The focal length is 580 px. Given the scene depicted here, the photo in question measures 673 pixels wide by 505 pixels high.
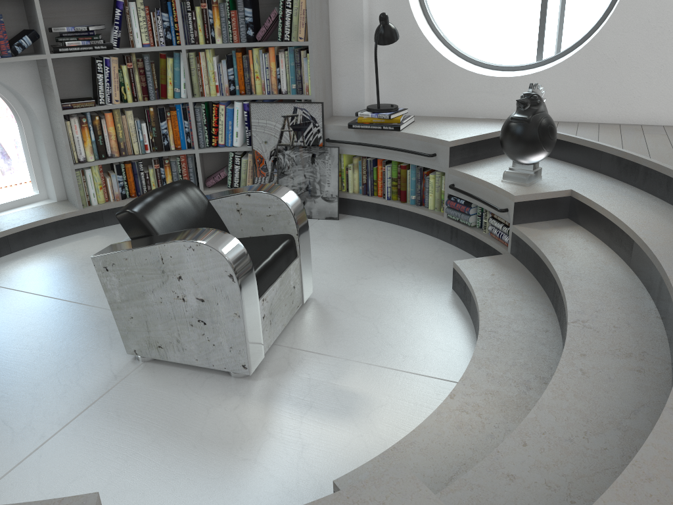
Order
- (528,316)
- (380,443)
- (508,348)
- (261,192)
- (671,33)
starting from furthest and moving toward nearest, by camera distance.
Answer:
(671,33)
(261,192)
(528,316)
(508,348)
(380,443)

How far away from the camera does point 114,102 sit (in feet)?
14.0

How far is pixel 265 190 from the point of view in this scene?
299 cm

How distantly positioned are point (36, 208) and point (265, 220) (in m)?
2.35

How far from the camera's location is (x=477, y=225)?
3696 mm

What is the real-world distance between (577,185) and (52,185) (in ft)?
12.3

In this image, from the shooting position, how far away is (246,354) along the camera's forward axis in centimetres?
252

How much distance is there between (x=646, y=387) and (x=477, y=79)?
286 cm

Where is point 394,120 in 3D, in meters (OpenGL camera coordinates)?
(0.40, 0.80, -4.06)

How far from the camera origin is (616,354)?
6.81ft

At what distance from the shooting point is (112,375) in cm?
266

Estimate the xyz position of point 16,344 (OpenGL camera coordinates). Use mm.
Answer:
(-1617, -554, -2939)

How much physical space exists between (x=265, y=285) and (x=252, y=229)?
1.59 ft

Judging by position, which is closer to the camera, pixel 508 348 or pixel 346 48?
pixel 508 348

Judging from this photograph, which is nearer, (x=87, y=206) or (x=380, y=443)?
(x=380, y=443)

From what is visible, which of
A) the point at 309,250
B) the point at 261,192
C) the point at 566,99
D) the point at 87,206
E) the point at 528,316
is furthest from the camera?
the point at 87,206

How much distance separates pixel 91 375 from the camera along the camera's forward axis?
8.77 ft

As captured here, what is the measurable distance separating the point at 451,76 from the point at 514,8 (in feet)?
67.3

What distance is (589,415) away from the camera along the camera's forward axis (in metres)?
1.78

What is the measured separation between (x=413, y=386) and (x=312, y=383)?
17.3 inches

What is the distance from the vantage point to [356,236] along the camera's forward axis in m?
4.11

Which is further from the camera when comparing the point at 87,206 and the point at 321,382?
the point at 87,206

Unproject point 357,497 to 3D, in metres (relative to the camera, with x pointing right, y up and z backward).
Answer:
(0.05, -0.59, -1.31)
